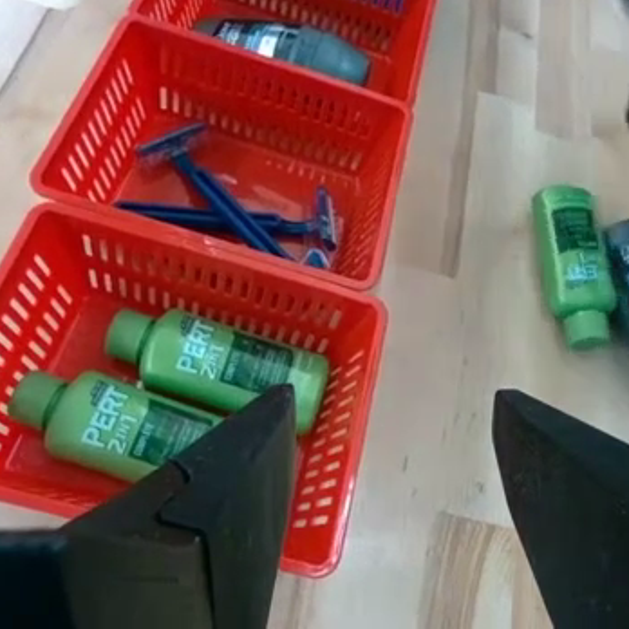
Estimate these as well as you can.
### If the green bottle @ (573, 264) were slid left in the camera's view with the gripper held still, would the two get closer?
yes

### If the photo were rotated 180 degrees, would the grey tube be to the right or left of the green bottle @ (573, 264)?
right

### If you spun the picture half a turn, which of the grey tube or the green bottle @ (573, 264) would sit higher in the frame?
the green bottle

